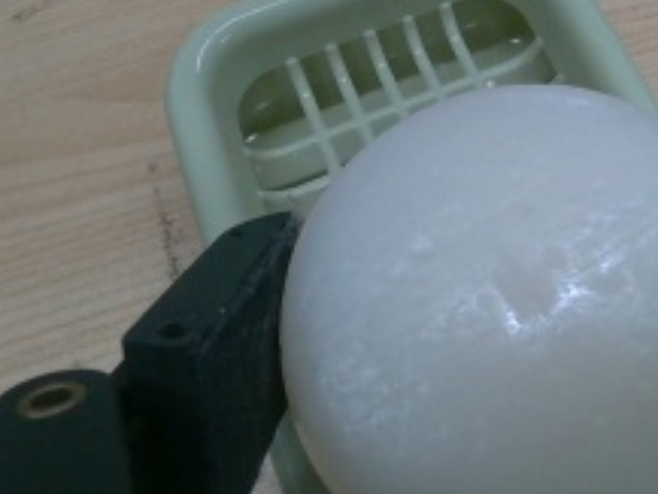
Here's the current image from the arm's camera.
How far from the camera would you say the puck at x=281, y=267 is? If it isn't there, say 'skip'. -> skip
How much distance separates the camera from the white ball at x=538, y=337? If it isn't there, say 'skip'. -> 6.5 cm
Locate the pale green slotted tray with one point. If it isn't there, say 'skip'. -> x=268, y=46
